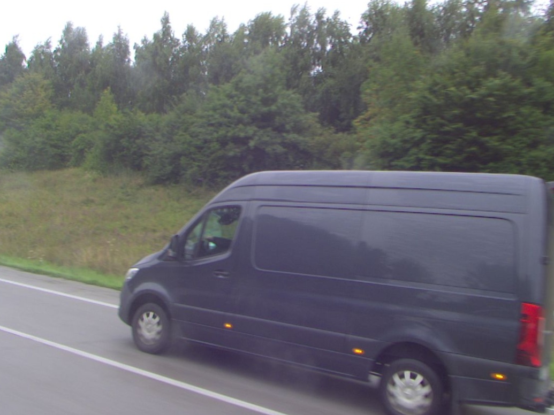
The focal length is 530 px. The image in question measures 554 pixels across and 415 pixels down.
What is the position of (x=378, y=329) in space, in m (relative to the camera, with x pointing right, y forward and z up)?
(1.09, 5.56, -1.25)

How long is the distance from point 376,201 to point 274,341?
1.95 m

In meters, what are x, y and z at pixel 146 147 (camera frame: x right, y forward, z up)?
(-8.35, 34.14, 3.64)

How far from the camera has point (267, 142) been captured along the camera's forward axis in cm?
2866

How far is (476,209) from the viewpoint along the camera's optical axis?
5385 millimetres

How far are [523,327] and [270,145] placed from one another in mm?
24128

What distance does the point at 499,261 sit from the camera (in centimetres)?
515

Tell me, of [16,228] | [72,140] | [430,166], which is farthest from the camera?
[72,140]

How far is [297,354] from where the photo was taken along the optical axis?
19.7 ft

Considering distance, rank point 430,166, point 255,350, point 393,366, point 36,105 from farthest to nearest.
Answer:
point 36,105 > point 430,166 > point 255,350 > point 393,366

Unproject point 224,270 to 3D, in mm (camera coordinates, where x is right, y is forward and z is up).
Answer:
(-676, 6704, -777)

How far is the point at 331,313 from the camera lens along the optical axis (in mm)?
5837

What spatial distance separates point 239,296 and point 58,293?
7.86m

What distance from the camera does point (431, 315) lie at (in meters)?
5.33

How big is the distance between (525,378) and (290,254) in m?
2.77

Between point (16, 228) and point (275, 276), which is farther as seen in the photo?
point (16, 228)

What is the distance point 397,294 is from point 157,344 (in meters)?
4.12

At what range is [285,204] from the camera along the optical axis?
650 cm

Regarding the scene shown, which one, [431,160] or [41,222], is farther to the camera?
[41,222]

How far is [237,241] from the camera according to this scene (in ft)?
22.2

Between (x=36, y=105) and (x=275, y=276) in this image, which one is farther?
(x=36, y=105)

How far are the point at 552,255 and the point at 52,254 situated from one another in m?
20.9

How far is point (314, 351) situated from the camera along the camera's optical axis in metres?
5.95
